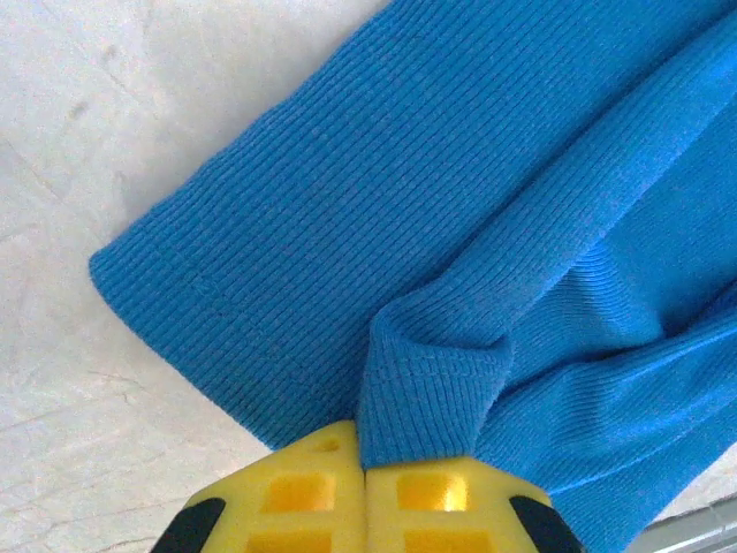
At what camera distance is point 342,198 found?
0.096 metres

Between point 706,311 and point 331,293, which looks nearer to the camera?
point 331,293

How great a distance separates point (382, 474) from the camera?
0.228ft

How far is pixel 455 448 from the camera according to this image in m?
0.081

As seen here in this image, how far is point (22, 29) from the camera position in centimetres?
7.8

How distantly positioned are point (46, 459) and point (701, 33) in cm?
19.0

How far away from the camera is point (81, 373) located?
10.6 cm

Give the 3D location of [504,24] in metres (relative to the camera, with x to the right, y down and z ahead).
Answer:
(0.031, -0.054, 0.096)

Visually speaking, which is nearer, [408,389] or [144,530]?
[408,389]

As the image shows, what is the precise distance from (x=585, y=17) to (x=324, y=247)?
0.078 m

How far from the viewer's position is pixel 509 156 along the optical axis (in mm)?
101

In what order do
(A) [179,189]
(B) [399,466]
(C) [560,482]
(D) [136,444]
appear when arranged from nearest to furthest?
(B) [399,466] < (A) [179,189] < (D) [136,444] < (C) [560,482]

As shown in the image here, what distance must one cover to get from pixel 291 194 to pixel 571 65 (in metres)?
0.070

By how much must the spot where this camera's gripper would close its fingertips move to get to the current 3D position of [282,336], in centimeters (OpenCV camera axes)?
(-1.8, -2.2, 0.5)

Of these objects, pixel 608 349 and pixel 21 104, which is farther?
pixel 608 349

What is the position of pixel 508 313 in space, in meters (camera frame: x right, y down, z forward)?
(0.032, 0.008, 0.098)

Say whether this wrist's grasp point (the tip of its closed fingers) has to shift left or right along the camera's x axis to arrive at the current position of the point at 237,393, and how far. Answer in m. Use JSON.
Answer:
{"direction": "left", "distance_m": 0.028}

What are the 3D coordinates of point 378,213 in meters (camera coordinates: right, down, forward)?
(0.004, -0.014, 0.098)

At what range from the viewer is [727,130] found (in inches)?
4.79

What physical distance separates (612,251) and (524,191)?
0.038m

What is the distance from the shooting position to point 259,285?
96 mm

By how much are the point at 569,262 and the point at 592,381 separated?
0.164ft

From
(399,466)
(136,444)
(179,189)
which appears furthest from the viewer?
(136,444)

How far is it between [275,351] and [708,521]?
235mm

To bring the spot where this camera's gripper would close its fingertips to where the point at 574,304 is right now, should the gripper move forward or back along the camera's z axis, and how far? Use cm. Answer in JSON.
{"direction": "forward", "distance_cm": 2.8}

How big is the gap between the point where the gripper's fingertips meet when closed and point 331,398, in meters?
0.014

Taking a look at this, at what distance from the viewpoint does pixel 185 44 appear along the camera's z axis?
8.5cm
